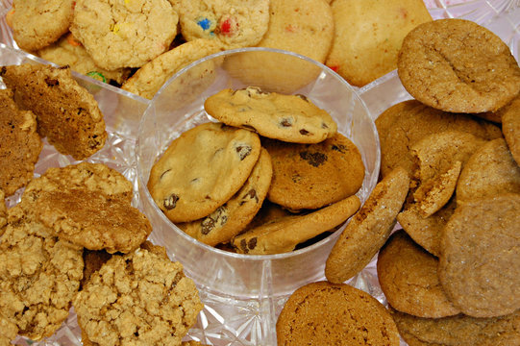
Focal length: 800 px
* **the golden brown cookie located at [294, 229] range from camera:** 33.8 cm
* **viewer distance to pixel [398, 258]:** 35.4 cm
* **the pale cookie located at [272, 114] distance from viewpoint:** 36.2 cm
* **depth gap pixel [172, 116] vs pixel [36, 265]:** 8.5 cm
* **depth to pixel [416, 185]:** 35.7 cm
